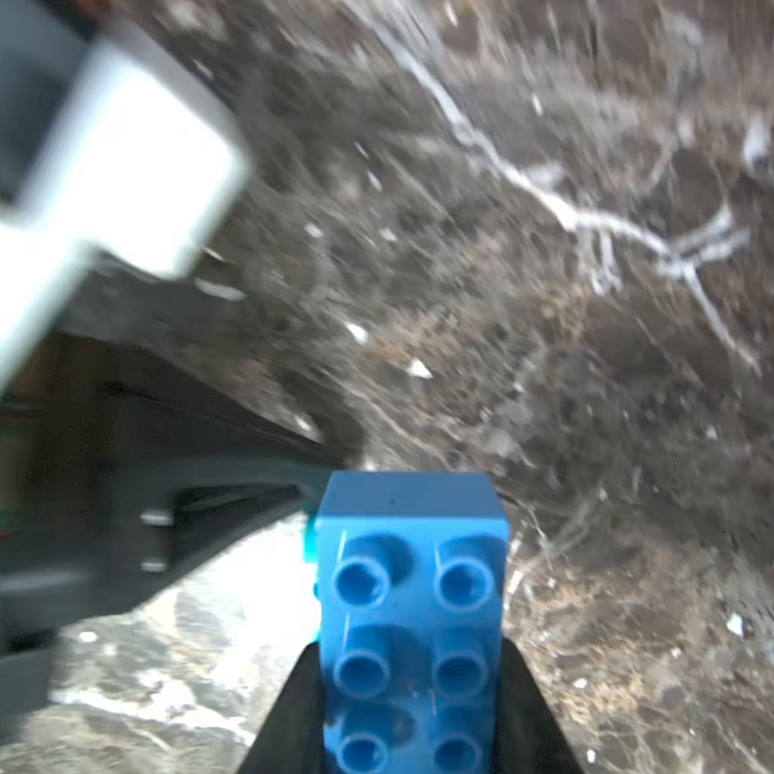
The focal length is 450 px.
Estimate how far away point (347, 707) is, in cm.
7.8
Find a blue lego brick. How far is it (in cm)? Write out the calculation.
Pixel: (414, 533)
Edge pixels: (320, 634), (501, 634)
Span in pixels = 501 − 320 = 181 px
True span ≈ 3.1 cm
Distance = focal length × true span / span in pixels = 450 × 3.1 / 181 = 7.7 cm
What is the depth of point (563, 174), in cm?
17.0
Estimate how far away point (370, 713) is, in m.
0.077
